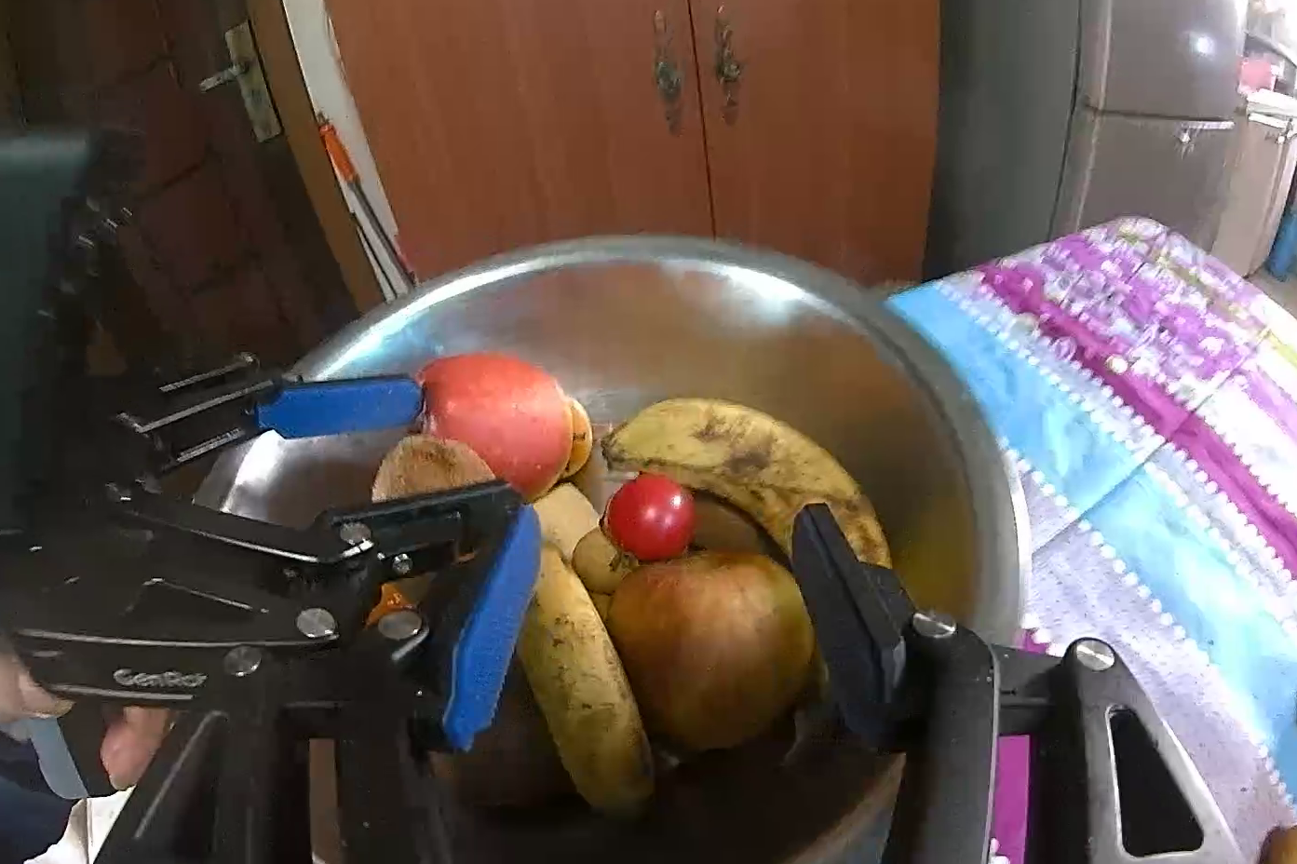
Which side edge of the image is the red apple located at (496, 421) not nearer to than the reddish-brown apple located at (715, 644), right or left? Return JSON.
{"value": "right"}
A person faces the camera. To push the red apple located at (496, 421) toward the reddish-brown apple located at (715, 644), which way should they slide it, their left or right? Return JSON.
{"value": "left"}
